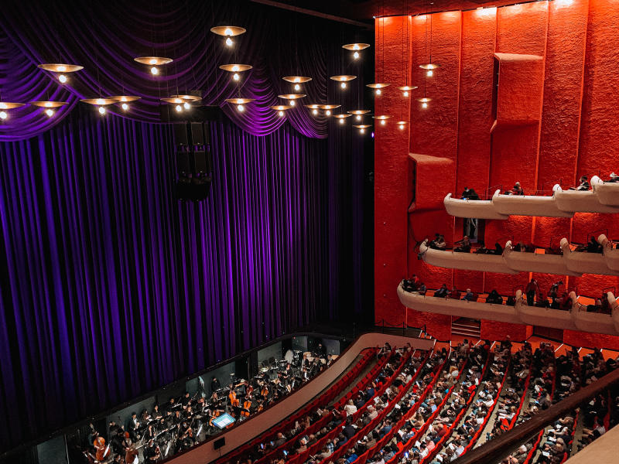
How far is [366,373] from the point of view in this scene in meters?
12.9

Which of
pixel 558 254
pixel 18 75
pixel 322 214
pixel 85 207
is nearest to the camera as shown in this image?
pixel 18 75

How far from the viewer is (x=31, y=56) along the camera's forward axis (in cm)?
824

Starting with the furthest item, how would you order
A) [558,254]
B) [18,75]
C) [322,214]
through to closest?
1. [322,214]
2. [558,254]
3. [18,75]

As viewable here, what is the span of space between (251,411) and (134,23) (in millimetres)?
8582

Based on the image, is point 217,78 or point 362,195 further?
point 362,195

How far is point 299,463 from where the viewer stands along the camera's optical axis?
8445 mm

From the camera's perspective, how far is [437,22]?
14.3m

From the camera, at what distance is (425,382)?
1136cm

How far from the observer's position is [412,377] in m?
11.7

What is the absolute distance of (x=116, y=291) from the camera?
1062cm

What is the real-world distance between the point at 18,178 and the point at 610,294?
1277cm

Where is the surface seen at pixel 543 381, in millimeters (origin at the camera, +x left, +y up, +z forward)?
(-4994, -3195, 10727)

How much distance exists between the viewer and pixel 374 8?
529 inches

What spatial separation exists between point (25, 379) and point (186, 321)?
3.64 meters

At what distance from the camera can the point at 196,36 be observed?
11.0 meters

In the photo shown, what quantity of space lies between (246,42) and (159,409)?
29.3 ft

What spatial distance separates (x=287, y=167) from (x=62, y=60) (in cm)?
680

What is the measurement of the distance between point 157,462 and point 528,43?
1332cm

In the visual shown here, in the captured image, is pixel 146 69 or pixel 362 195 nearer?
pixel 146 69

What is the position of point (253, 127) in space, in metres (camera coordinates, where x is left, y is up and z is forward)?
(1.40, 2.62, 12.55)

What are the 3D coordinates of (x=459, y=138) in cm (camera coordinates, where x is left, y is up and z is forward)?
(-441, 275, 1472)

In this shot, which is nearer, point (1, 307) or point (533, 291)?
point (1, 307)
